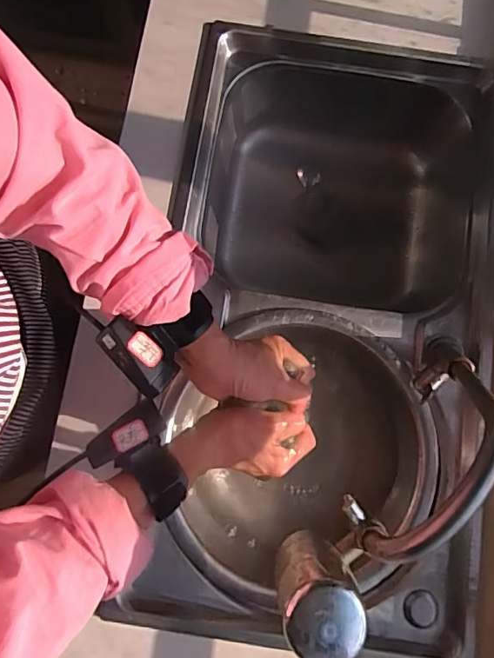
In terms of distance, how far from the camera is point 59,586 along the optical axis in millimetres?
361

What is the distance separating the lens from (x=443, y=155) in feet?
2.32

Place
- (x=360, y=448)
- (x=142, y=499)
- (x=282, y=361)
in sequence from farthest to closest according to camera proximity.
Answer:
(x=360, y=448), (x=282, y=361), (x=142, y=499)

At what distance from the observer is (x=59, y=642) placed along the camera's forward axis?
0.36m

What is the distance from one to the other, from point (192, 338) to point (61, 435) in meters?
0.27

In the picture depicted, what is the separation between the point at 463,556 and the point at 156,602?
1.166ft

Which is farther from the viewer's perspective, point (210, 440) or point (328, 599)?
point (210, 440)

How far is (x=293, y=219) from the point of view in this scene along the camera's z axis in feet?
2.62

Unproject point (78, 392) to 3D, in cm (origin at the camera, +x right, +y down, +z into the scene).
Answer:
(-22.9, 8.2, 67.8)

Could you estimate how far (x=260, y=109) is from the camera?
2.368 ft

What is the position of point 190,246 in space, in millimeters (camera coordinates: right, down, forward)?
(-47, -72, 405)

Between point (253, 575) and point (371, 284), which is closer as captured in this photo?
point (253, 575)

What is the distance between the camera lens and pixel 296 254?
78.9 centimetres

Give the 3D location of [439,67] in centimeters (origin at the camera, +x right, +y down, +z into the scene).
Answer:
(26.4, -35.9, 61.9)

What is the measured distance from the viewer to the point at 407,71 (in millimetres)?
630

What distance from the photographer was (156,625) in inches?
22.46

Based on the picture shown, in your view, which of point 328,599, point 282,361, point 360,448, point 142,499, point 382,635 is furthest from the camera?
point 360,448

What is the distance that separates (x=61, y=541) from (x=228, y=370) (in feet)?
0.58

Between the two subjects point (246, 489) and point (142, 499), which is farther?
point (246, 489)

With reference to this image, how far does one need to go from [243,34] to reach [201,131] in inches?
6.58

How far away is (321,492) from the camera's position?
65.6 cm

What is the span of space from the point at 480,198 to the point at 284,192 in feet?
1.01

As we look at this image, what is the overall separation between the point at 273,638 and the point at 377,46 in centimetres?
73.7
